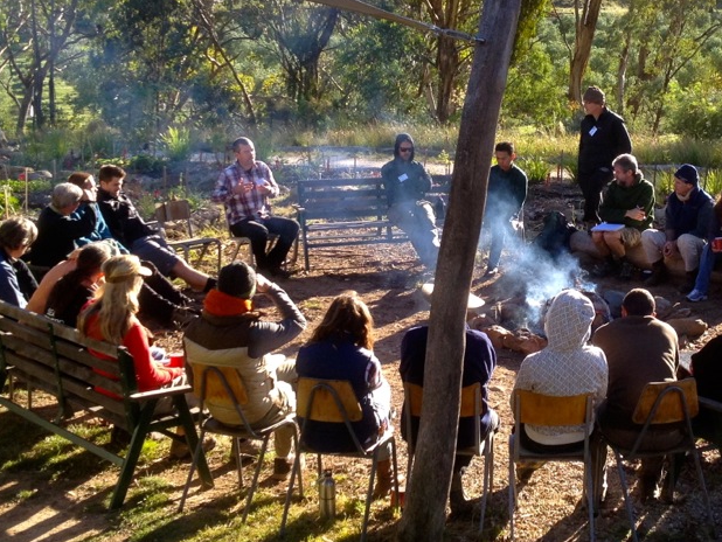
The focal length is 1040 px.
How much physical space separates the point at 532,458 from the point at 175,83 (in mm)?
26606

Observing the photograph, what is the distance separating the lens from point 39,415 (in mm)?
5489

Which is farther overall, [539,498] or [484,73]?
[539,498]

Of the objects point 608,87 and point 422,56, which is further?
point 608,87

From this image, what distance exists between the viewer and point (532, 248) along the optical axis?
29.4 ft

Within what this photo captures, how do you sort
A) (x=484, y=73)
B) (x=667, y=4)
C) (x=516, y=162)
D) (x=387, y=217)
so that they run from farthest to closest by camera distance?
(x=667, y=4), (x=516, y=162), (x=387, y=217), (x=484, y=73)

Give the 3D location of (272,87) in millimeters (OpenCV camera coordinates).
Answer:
(-2593, -5486, 31279)

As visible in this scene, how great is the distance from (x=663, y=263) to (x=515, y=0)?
498 centimetres

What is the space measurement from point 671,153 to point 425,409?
1340 cm

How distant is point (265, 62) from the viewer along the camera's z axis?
103 ft

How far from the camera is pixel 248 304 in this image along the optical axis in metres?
4.76

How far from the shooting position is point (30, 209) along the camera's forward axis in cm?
1099

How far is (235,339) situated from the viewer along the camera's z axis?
467cm

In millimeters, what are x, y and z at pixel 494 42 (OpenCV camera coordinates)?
(486, -835, 3740)

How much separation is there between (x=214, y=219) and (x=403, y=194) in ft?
7.91

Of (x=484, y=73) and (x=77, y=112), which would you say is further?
(x=77, y=112)

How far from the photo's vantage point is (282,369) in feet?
17.7

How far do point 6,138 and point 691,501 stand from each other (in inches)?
786

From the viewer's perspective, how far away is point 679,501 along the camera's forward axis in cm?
470

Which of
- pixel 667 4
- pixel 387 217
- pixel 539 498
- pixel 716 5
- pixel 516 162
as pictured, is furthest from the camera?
pixel 716 5

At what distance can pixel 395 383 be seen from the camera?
258 inches

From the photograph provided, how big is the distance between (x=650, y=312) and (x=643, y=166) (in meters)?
10.8

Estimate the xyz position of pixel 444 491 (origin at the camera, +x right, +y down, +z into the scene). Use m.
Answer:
(0.33, 0.84, 4.10)
